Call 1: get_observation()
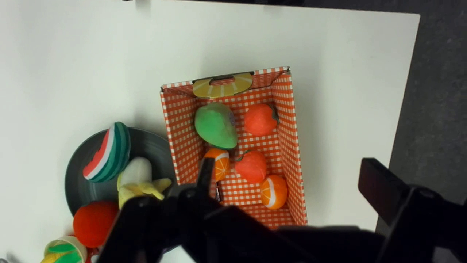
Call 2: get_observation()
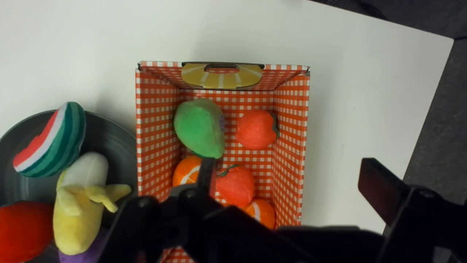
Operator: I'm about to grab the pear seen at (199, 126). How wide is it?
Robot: 6.2 cm
